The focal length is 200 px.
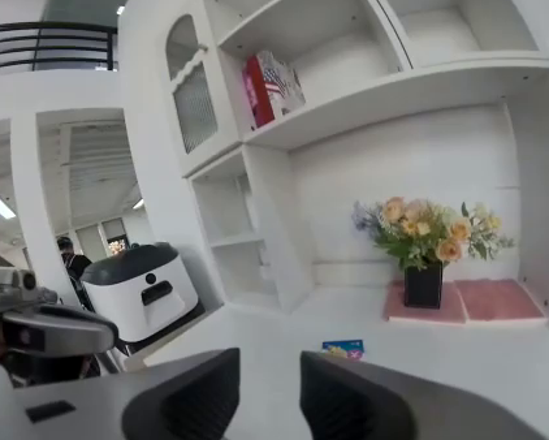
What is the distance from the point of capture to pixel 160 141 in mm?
1174

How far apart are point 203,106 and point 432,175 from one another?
0.685 meters

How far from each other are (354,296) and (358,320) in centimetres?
13.3

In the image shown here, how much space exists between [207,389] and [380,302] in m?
0.569

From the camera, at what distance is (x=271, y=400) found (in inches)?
10.33

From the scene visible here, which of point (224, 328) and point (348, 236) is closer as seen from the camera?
point (224, 328)

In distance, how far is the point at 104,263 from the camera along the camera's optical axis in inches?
29.47

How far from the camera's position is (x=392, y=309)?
0.425m

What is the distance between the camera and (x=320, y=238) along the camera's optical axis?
708 millimetres

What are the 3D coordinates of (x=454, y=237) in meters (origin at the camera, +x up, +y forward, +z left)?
(-0.015, 0.243, -0.280)

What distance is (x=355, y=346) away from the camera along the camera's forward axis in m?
0.331

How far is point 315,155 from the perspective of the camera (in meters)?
0.664

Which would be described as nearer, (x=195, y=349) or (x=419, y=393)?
(x=419, y=393)

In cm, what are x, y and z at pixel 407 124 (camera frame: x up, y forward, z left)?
(28.4, 48.5, -37.0)

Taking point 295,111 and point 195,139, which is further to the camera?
point 195,139

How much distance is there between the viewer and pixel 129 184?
13.188 feet

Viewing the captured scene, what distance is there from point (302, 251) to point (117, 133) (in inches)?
108.63

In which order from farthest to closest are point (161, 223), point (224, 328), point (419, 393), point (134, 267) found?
point (161, 223)
point (134, 267)
point (224, 328)
point (419, 393)

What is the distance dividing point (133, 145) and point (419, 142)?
1.926m

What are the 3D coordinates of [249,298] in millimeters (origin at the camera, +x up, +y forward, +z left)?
(-302, 710, 100)

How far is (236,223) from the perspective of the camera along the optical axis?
0.810 meters

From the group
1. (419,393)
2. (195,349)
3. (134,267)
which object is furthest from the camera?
(134,267)

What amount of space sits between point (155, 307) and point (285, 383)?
789mm
